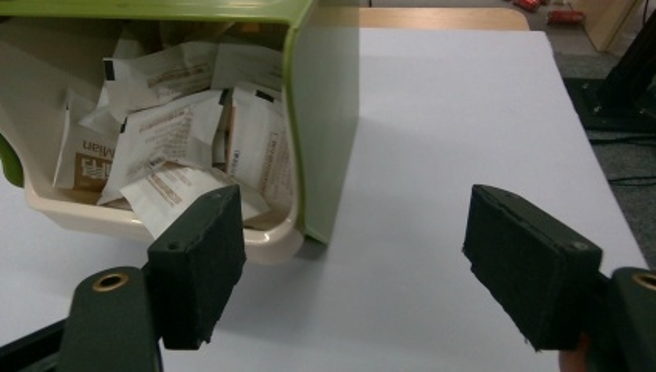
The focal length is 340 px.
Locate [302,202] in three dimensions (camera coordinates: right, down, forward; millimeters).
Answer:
(-9, 6, 122)

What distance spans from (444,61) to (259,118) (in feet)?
0.740

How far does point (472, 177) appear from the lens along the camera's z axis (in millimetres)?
219

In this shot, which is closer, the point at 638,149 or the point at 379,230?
the point at 379,230

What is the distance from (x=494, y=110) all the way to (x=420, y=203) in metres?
0.109

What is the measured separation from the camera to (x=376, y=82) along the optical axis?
292 mm

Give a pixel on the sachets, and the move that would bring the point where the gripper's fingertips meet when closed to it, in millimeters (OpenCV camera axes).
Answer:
(169,117), offset (-79, -37, 37)

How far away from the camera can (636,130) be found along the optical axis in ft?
3.647

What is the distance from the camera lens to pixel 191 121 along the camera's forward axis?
147 millimetres

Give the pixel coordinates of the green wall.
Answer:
(322, 117)

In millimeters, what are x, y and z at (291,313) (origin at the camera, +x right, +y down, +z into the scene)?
(-18, 66, 173)

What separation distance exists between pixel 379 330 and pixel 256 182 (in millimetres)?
94

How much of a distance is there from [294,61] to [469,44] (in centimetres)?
28.5

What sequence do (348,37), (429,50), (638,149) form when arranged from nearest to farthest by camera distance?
(348,37) → (429,50) → (638,149)

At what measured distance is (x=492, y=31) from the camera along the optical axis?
329 mm

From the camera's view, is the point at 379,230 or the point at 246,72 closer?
the point at 246,72

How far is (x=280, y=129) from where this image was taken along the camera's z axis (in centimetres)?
14.4

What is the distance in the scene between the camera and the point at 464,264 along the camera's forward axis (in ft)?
0.598

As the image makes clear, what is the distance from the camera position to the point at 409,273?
0.595 feet
